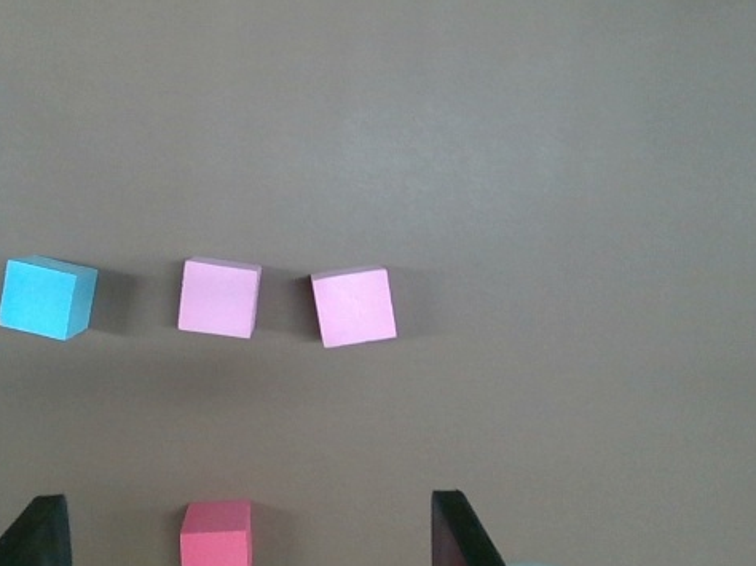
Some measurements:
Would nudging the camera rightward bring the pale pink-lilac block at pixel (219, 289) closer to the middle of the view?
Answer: no
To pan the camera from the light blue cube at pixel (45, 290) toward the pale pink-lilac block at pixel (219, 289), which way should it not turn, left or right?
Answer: left
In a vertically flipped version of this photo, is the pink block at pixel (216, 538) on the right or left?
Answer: left
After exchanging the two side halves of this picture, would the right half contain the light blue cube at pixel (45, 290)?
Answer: yes
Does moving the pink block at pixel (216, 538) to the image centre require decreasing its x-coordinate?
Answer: no
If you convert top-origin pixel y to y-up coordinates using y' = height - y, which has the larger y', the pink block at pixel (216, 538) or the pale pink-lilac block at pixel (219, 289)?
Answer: the pale pink-lilac block
